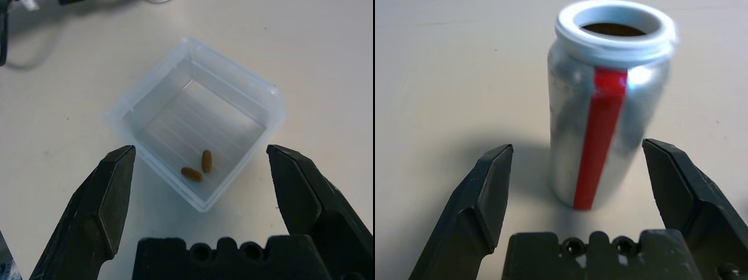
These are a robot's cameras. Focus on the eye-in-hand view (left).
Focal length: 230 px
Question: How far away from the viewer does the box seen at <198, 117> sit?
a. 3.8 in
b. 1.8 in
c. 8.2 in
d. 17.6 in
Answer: c

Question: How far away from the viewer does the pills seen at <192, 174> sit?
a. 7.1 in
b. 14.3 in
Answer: a

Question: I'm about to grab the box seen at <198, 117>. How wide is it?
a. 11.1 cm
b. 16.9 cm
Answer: a

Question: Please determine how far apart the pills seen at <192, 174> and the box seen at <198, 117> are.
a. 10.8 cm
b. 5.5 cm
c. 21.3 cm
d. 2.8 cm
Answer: b

